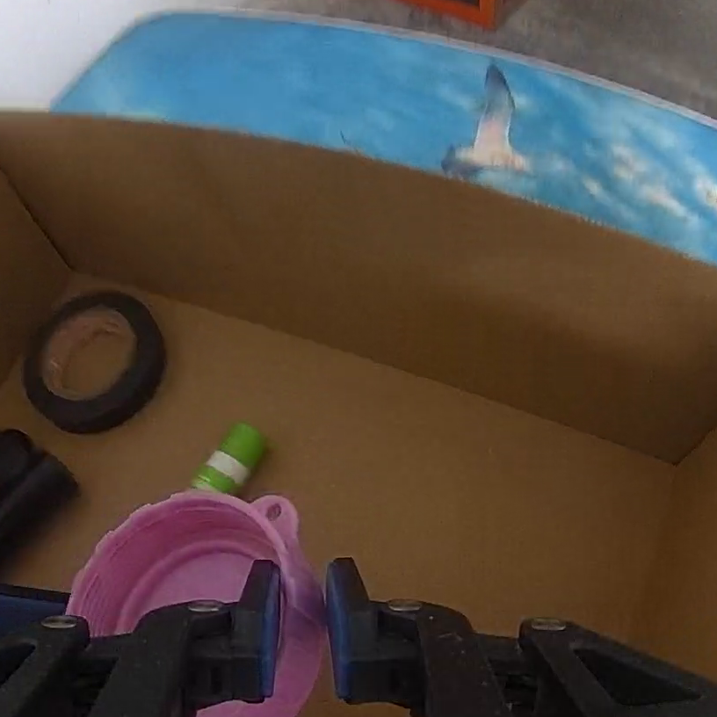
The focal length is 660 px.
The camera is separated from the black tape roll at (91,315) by 285 millimeters.
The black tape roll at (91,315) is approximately 64 millimeters in width.
